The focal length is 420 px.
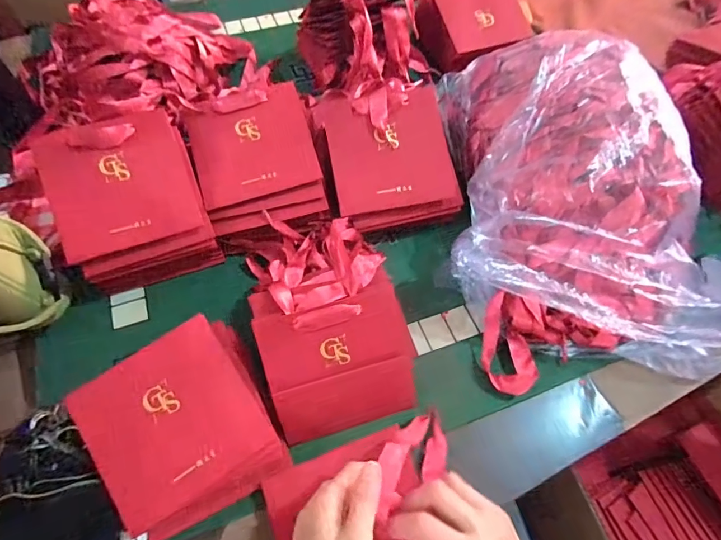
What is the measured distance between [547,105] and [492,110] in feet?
0.224

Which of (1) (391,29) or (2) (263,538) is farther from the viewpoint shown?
(1) (391,29)

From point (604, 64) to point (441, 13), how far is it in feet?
0.905

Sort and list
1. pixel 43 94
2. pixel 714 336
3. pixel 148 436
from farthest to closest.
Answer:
pixel 43 94, pixel 714 336, pixel 148 436

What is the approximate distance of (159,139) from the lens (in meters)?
0.462

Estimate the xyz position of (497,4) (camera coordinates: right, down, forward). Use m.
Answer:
(0.219, -0.425, 0.668)

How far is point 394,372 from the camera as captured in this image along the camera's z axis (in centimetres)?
42.5

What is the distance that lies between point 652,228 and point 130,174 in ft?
1.808

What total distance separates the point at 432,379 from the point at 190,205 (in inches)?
15.57

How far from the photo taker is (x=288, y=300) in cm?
40.9

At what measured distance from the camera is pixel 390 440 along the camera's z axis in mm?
398

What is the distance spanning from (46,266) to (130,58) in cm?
32.2

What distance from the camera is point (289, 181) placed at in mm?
489

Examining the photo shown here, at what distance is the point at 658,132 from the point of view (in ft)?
1.497

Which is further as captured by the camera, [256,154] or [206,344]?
[256,154]

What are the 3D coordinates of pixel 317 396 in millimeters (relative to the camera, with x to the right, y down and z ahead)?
(-43, 125, 413)

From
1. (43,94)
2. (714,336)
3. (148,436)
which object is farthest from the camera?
(43,94)

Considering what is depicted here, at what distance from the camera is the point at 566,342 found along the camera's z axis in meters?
0.473

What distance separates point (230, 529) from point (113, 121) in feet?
1.409

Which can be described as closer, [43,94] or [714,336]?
[714,336]

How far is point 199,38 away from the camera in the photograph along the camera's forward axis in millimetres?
631

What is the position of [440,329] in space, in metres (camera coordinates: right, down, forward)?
(0.094, 0.070, 0.491)

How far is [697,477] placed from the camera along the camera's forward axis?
585 millimetres
